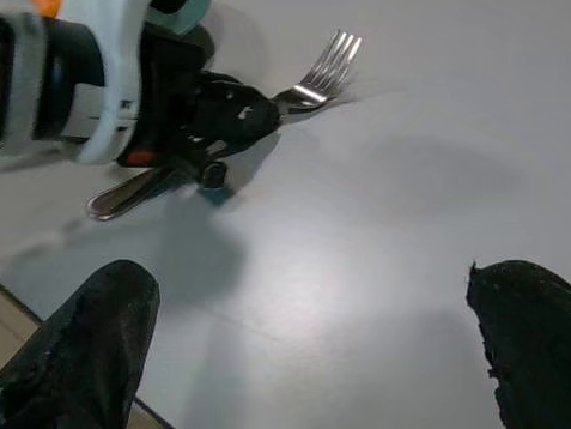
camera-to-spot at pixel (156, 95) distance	8 inches
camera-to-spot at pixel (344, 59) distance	10 inches
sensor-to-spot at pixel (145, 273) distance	3 inches
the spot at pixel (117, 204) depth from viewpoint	9 inches
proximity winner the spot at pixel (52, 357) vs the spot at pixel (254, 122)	the spot at pixel (52, 357)
